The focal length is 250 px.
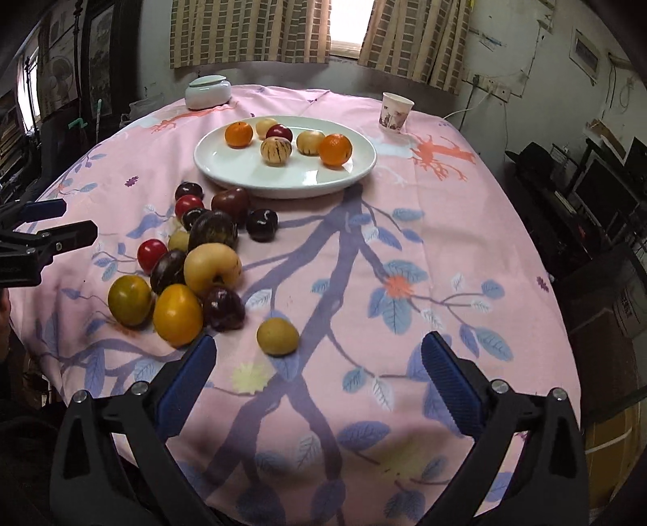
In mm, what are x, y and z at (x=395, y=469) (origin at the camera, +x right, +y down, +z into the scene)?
(45, 122, 105)

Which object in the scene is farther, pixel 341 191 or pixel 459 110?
pixel 459 110

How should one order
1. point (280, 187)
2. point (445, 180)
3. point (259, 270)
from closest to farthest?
1. point (259, 270)
2. point (280, 187)
3. point (445, 180)

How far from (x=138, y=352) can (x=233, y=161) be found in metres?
0.282

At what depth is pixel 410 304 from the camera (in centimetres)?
19.5

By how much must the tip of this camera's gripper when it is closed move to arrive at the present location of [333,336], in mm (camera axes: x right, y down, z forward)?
(8, 16, 47)

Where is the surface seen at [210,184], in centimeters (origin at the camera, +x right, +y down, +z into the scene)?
(-13.9, -10.0, 28.0)

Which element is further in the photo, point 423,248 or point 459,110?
point 459,110

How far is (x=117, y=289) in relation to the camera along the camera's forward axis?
0.460ft

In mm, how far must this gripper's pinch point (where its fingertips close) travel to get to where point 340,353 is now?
47

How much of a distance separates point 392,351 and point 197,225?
178 mm

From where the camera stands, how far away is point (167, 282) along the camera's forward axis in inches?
6.20

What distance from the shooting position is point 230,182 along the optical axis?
0.234 m

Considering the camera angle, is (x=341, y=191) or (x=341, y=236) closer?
(x=341, y=236)

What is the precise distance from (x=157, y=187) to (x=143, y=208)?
0.049 m

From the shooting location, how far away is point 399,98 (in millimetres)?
460

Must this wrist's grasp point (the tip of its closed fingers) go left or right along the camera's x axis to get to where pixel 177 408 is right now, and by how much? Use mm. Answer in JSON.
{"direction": "left", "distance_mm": 50}

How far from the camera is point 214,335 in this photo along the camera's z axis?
6.41 inches

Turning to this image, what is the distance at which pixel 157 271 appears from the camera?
0.155 metres

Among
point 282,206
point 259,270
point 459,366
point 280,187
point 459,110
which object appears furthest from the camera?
point 459,110

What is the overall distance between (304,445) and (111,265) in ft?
0.788

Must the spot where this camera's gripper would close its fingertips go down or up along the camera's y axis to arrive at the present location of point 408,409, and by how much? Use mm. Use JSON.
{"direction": "down", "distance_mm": 59}

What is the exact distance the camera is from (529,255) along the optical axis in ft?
0.837

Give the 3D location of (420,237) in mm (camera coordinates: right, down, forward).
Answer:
(108, -29, 252)

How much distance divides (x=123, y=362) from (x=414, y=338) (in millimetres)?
207

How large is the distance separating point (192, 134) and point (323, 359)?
47.0 centimetres

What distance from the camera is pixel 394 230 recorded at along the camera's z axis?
10.12 inches
